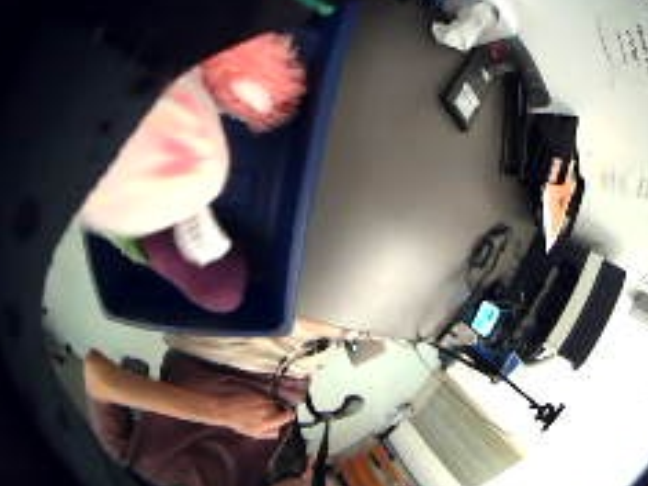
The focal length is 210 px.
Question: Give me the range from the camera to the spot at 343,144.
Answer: about 0.258 m

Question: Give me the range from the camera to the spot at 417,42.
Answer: about 0.215 m

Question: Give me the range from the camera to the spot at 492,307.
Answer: about 0.469 m

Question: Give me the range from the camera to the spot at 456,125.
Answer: about 0.287 m

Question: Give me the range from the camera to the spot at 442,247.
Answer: about 0.387 m

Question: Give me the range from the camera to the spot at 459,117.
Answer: about 0.261 m

